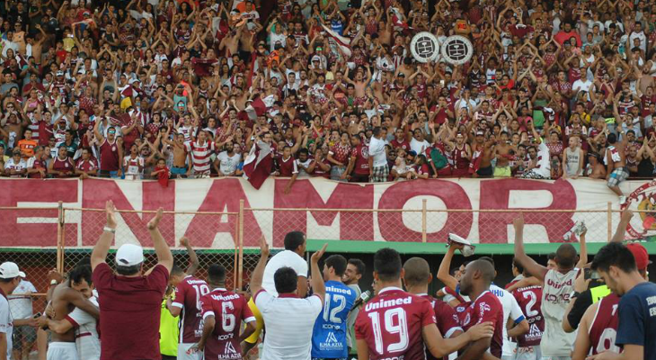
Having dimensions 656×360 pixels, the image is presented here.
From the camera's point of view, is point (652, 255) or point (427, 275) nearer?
point (427, 275)

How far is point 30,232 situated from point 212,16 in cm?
1491

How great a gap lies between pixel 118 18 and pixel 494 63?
10.9m

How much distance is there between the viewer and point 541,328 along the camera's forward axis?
21.6m

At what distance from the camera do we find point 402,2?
51.5m

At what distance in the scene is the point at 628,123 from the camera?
41312 mm

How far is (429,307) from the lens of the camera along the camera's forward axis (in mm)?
14062

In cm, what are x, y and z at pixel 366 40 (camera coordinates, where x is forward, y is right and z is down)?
(4725, 95, -345)

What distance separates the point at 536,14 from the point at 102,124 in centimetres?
1235

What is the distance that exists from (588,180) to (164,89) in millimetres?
12047

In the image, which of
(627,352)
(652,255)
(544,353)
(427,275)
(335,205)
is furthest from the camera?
(335,205)

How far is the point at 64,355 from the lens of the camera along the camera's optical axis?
1861 cm

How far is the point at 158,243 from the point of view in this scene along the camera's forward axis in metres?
15.5

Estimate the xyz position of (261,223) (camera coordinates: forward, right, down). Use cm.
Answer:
(3559, -125, 81)

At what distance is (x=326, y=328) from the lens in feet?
64.8

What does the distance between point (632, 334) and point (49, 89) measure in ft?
115

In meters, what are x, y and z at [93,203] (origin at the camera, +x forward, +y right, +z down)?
(37.72, -4.64, 0.47)

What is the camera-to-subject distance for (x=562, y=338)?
19.5 metres

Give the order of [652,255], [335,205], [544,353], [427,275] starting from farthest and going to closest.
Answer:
[335,205], [652,255], [544,353], [427,275]

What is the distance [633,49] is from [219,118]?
1042cm

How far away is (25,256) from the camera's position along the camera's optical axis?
36125 mm
